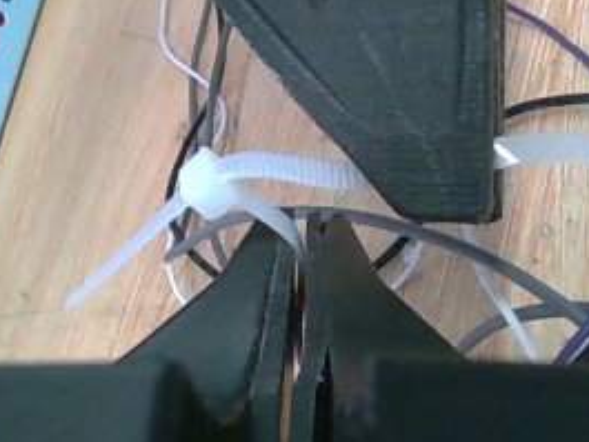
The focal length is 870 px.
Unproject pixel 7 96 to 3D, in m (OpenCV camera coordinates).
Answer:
(-0.146, -0.064, 0.440)

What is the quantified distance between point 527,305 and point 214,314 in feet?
0.424

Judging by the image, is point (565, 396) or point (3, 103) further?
point (3, 103)

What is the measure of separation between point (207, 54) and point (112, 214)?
0.243 ft

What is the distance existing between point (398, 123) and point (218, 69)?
0.221 metres

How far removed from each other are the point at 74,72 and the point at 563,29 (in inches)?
10.09

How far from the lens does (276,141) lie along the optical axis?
0.967 ft

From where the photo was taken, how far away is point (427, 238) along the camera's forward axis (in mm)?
230

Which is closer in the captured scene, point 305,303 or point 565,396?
point 565,396

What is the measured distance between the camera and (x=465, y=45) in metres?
0.112

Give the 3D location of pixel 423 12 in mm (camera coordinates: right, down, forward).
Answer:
(17, -28, 115)

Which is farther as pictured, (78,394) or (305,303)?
(305,303)

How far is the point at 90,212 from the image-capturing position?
1.175 feet

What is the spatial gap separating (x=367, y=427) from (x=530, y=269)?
0.599ft

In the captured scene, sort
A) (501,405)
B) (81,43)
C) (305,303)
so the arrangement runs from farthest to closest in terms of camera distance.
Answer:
(81,43)
(305,303)
(501,405)

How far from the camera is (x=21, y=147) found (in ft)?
1.378

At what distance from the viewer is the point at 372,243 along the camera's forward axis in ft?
0.815

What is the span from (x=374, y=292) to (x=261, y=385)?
0.105ft

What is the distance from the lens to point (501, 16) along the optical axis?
12.2 centimetres

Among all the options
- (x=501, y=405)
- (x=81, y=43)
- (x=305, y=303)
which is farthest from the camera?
(x=81, y=43)

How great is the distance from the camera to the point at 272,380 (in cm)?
7.8

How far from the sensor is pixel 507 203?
0.731 ft

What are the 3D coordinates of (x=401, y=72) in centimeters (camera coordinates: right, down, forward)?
(1.4, -2.0, 11.6)
